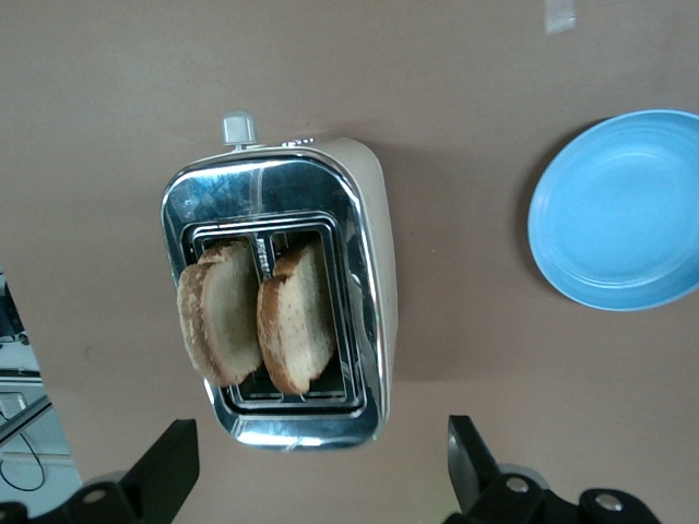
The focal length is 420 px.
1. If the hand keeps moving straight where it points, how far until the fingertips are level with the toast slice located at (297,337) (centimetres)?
11.5 cm ahead.
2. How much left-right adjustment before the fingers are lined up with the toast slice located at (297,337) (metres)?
My estimate is 0.026 m to the left.
